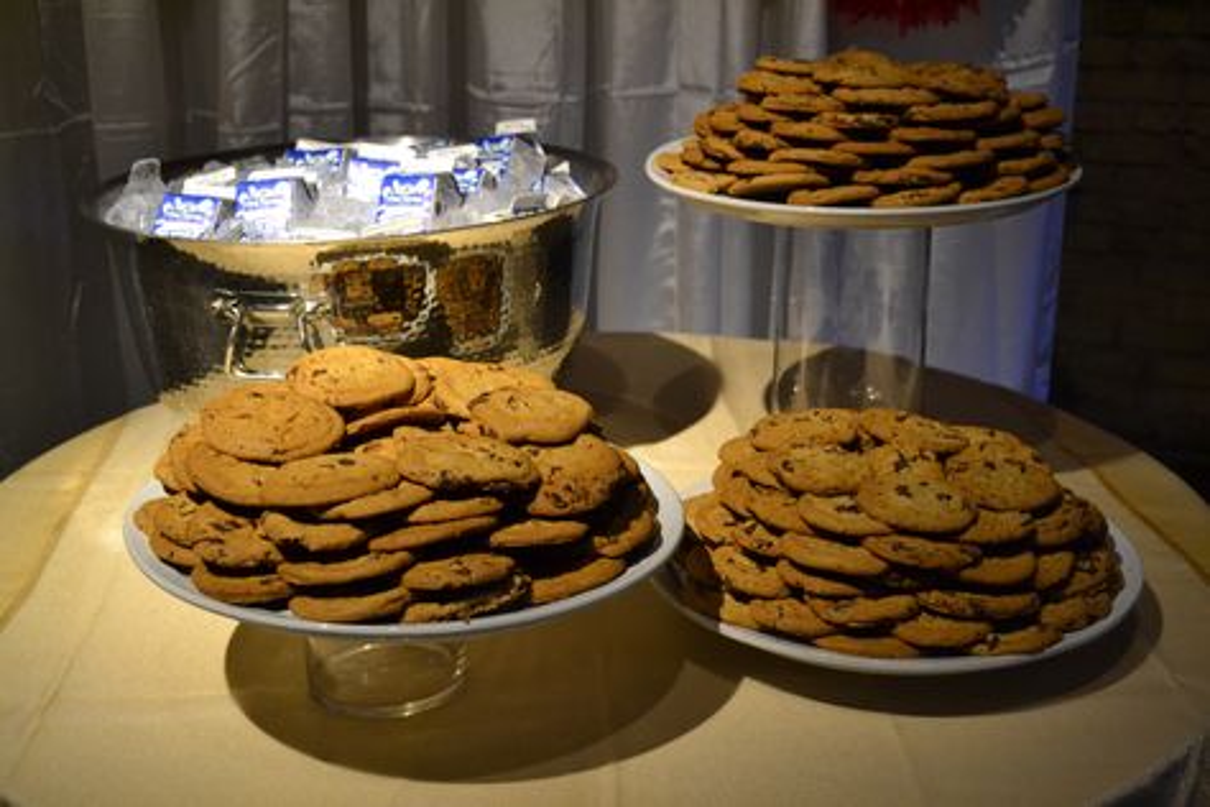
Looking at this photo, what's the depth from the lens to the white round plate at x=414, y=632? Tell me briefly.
Around 1.26 metres.

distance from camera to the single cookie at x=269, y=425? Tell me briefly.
I'd estimate 1.35 metres.

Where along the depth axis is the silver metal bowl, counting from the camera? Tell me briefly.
Estimated at 1.61 metres.

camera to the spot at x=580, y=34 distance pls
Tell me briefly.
I'd estimate 2.39 metres.

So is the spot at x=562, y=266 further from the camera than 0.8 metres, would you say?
Yes

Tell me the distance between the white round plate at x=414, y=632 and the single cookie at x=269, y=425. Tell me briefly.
Best guess: 0.17 metres.

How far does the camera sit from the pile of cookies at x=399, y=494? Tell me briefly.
That's 1.28 metres.

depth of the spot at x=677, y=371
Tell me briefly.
It's roughly 2.01 metres from the lens.

